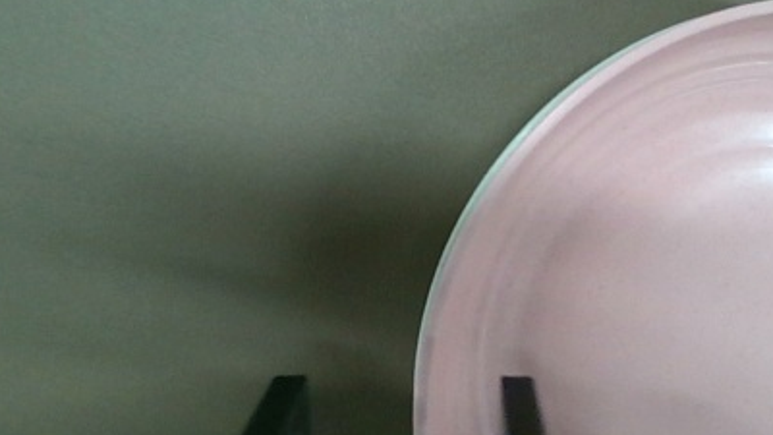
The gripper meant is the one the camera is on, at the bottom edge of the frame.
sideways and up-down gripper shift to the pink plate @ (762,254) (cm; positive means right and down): (+10, -3)
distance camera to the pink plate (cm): 21
